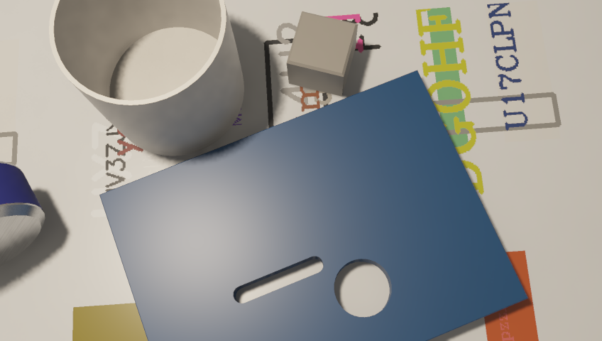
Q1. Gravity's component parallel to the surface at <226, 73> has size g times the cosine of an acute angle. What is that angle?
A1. 1°

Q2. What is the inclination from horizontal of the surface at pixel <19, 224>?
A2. 90°

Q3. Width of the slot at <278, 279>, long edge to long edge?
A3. 0.01 meters

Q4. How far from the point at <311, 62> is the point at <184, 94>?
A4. 0.09 meters

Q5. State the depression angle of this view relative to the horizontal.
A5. 75°

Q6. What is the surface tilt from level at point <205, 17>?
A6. 89°

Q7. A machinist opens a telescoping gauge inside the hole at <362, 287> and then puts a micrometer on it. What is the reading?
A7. 0.03 meters

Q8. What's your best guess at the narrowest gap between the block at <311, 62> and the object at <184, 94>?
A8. 0.03 meters

